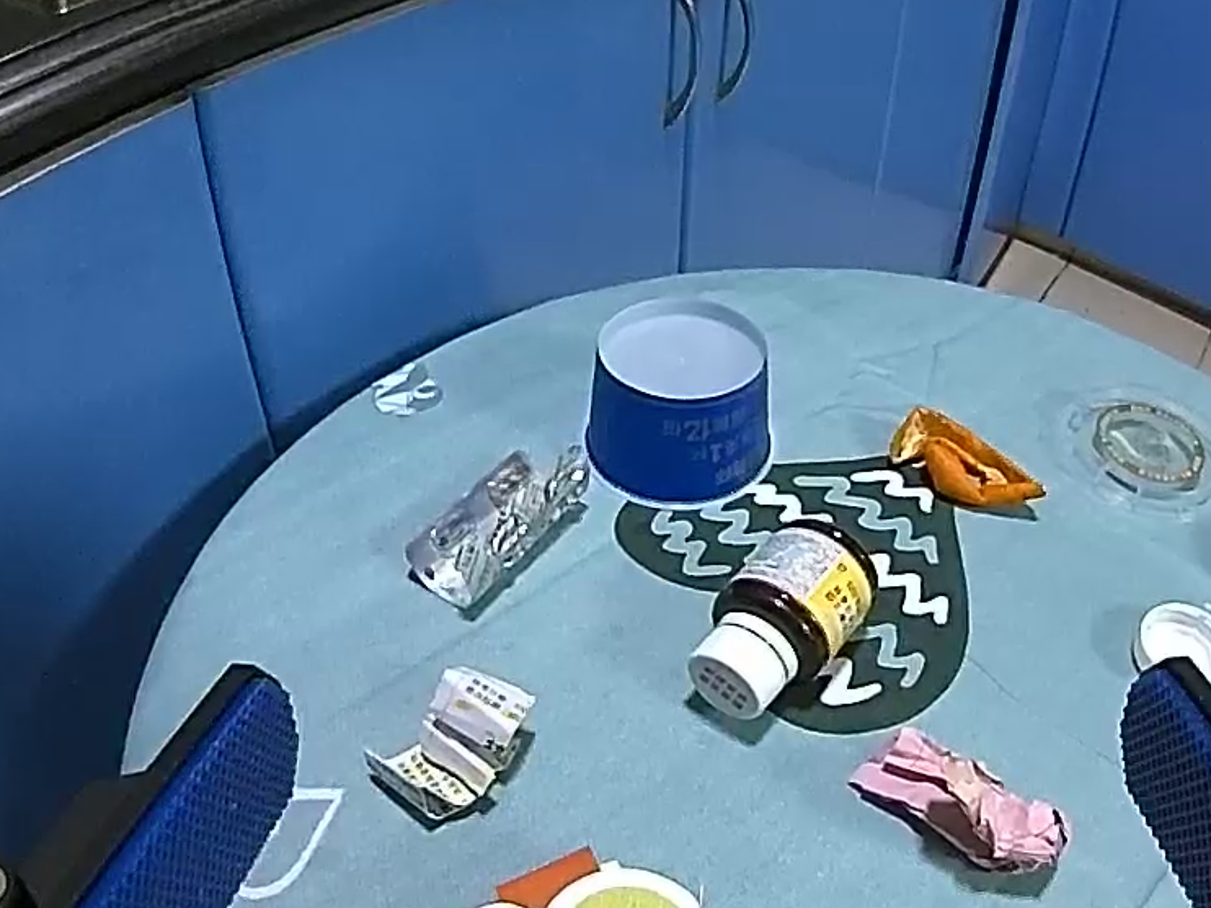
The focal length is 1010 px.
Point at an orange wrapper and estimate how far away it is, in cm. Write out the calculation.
Position in the image: (976, 477)
Endpoints: (901, 422), (1013, 504)
Size in pixels = sqrt((1013 - 901)^2 + (504 - 422)^2) = 139 px
Physical size ≈ 6.1 cm
Distance = focal length * physical size / size in pixels = 1010 * 6.1 / 139 = 44.3 cm
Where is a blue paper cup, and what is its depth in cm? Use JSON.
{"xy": [678, 425], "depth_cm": 39.3}
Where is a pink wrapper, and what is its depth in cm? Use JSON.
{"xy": [914, 779], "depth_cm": 31.0}
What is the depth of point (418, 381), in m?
0.47
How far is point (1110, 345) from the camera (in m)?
0.52
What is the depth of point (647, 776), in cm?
31.6
